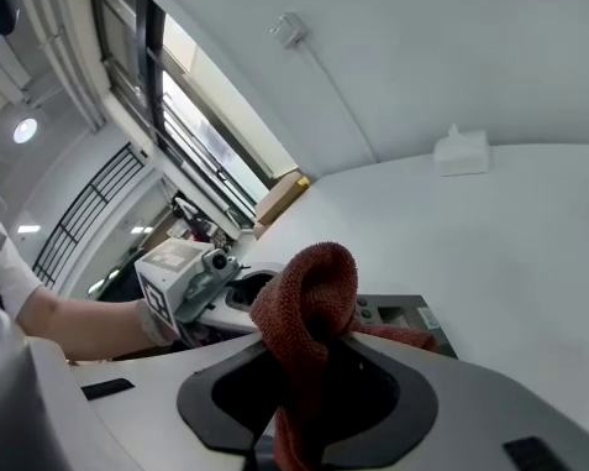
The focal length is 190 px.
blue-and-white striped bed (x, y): no blue-and-white striped bed in this image
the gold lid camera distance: not in view
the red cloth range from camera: 3 inches
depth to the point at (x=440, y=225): 10 inches
